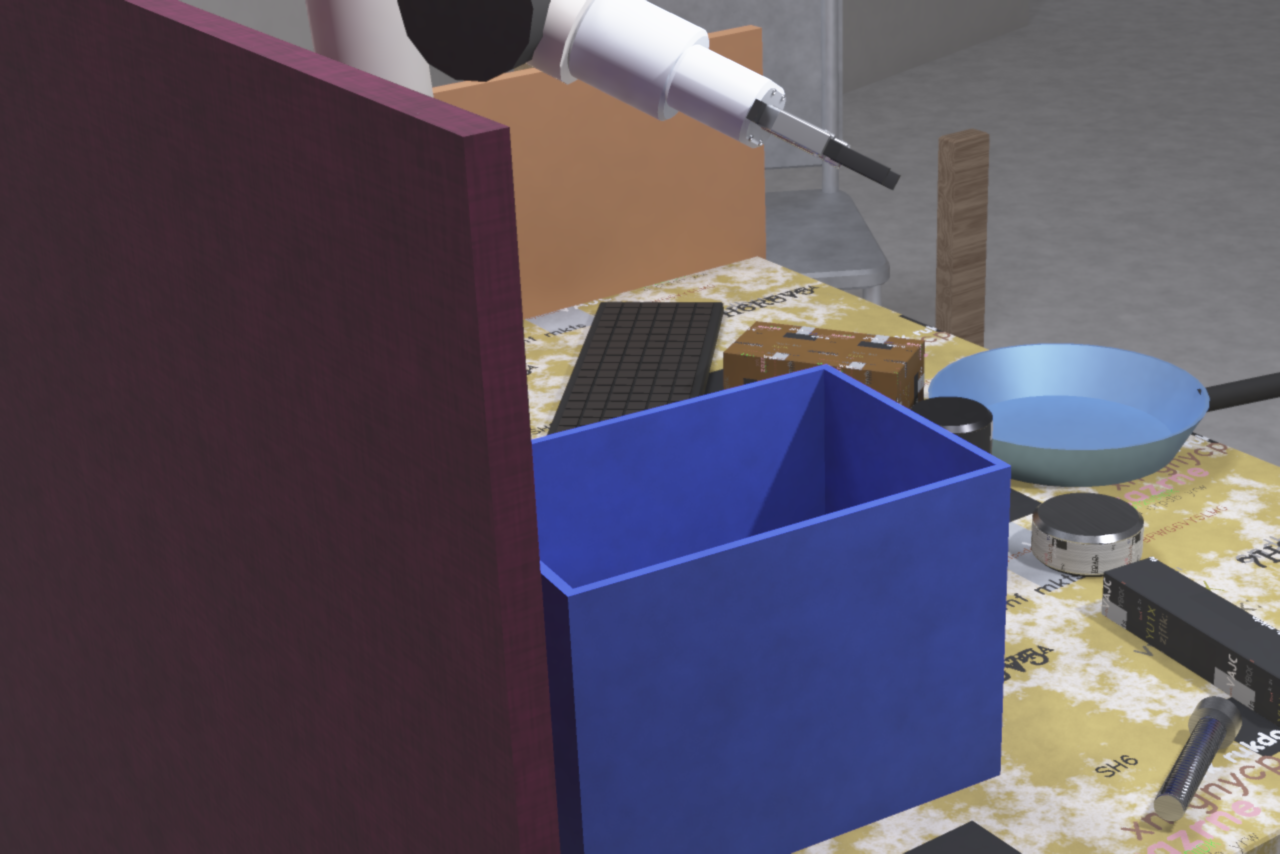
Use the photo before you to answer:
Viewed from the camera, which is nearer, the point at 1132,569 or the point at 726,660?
the point at 726,660

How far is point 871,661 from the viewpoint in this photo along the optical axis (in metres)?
1.22

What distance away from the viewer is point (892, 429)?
1.32m

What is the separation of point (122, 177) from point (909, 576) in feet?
1.67

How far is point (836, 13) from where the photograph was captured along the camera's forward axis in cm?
319.2

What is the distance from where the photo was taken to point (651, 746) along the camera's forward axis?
45.56 inches

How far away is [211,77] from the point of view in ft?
3.09

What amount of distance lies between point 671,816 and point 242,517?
0.31m

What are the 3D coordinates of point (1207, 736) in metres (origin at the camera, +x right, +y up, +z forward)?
(0.364, -0.198, 1.298)

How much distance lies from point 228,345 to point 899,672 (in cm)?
46.5

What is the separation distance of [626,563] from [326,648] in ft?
1.21

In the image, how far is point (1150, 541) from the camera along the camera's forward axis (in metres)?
1.60

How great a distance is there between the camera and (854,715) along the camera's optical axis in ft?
4.03

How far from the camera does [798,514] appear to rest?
140.8 centimetres

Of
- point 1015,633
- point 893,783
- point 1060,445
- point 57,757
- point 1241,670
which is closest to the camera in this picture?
point 893,783

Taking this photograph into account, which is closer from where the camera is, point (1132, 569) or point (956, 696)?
point (956, 696)

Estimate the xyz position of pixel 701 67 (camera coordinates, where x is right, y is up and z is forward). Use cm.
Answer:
(4.1, 24.2, 136.2)
